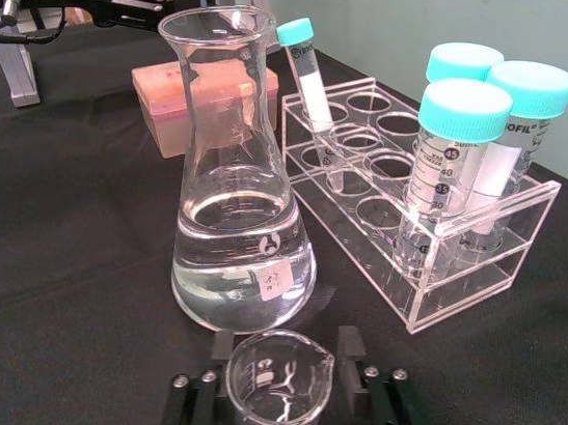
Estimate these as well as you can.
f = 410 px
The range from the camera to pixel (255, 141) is 17.6 cm.
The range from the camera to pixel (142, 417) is 18.9 cm.
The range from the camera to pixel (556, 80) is 17.4 cm.
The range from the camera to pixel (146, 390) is 19.9 cm.
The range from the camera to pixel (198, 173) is 18.2 cm.
